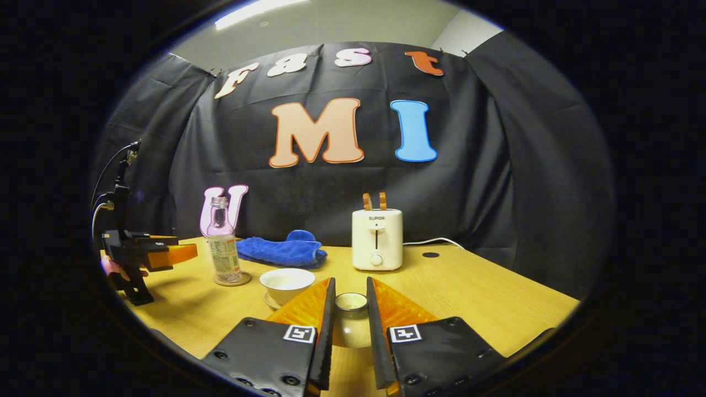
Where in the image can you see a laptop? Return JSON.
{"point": null}
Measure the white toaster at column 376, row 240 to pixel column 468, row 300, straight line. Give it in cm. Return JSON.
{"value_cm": 25.8}
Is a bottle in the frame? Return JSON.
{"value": true}
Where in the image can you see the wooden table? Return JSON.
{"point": [469, 298]}
